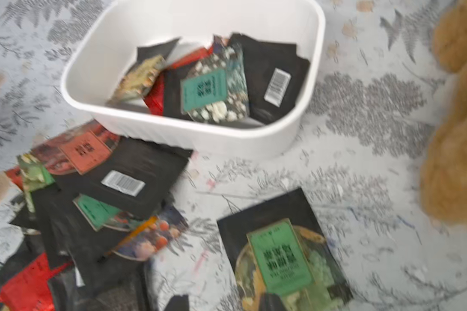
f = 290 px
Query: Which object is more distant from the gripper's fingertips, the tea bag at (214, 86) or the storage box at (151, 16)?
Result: the storage box
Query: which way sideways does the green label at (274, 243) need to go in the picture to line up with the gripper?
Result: left
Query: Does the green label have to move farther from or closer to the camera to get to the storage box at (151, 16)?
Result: farther
